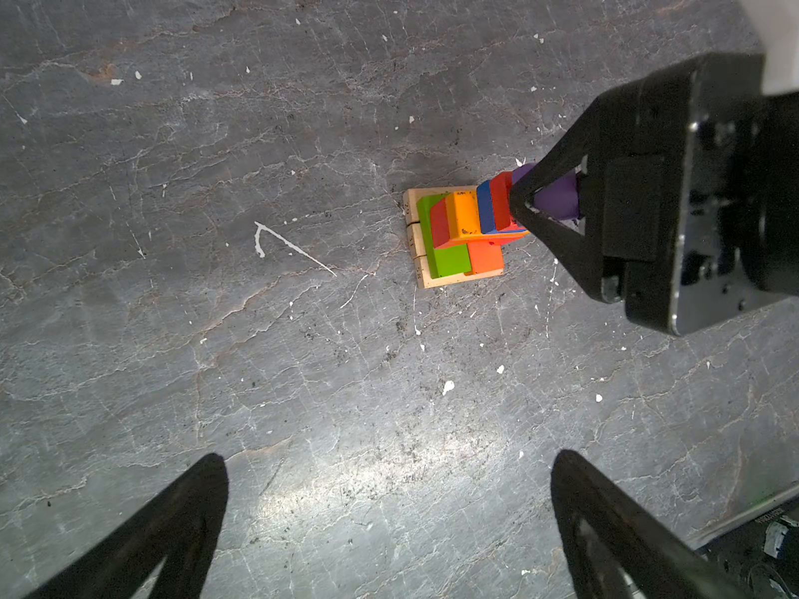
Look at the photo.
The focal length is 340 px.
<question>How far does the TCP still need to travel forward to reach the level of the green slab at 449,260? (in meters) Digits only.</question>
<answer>0.177</answer>
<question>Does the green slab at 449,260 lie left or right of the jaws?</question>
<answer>right</answer>
